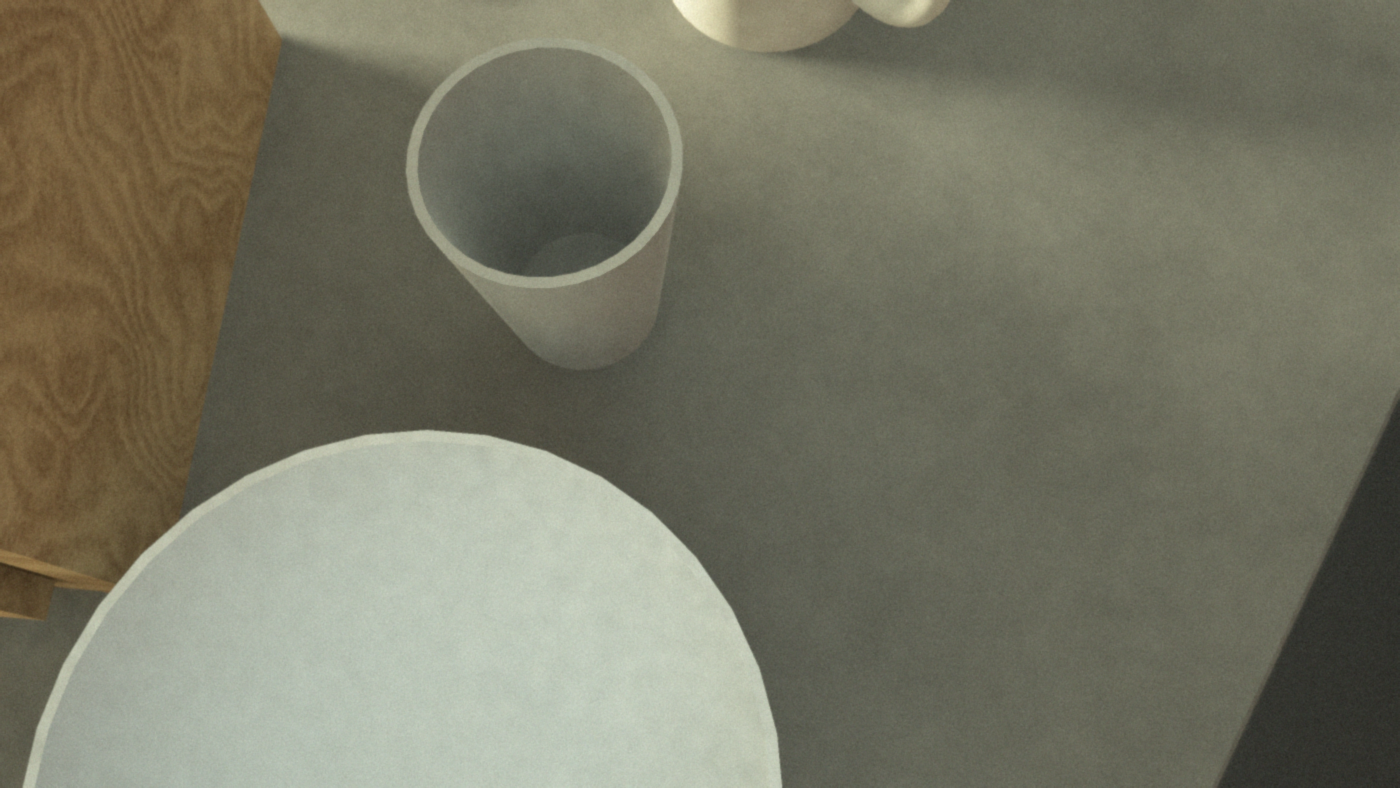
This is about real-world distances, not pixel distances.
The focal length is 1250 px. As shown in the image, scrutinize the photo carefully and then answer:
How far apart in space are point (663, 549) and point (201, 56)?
8.55 inches

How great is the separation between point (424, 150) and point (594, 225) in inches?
3.86

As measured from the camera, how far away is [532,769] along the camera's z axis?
379mm

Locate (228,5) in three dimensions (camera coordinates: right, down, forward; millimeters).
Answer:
(-155, -128, 412)

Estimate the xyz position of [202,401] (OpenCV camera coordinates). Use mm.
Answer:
(-166, 2, 417)

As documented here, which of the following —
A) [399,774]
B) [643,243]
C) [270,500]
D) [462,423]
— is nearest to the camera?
[643,243]

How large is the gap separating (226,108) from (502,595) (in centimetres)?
18.7

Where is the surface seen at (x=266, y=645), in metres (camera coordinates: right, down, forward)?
(-0.129, 0.075, 0.374)

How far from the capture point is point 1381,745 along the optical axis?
40.94 inches

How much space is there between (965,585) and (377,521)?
18.3 centimetres

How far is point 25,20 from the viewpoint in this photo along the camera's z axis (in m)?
0.30

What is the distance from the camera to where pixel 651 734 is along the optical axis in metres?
0.37

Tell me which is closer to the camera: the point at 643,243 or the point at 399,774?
the point at 643,243

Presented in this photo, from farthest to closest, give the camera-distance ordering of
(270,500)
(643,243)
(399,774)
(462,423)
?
(462,423) > (399,774) > (270,500) > (643,243)

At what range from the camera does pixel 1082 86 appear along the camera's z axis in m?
0.45

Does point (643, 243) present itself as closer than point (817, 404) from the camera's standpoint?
Yes

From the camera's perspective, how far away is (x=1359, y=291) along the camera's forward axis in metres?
0.42

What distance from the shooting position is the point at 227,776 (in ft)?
1.21

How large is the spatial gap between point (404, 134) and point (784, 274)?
0.475 ft

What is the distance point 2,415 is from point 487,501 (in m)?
0.13

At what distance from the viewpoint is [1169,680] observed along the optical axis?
1.273 ft

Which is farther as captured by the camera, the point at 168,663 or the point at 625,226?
the point at 625,226

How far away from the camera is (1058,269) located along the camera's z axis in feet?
1.40
